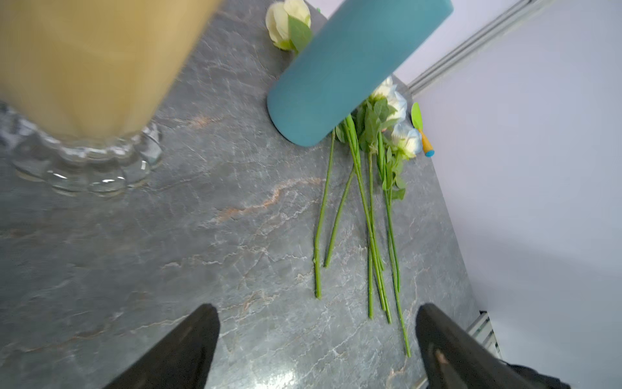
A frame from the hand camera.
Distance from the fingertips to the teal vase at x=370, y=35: 22.0 centimeters.
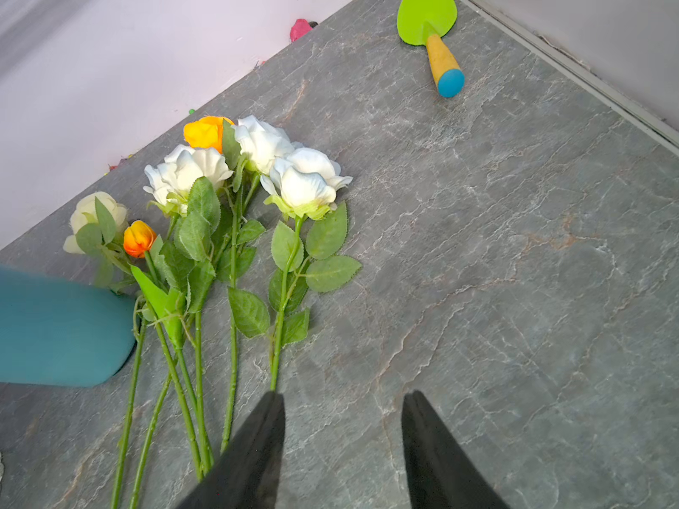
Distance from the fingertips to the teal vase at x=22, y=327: 30.4 centimeters.
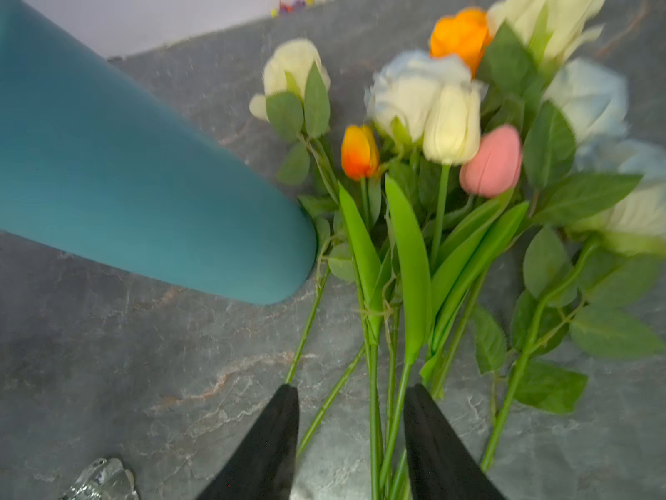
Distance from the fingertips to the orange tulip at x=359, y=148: 18.9 centimeters.
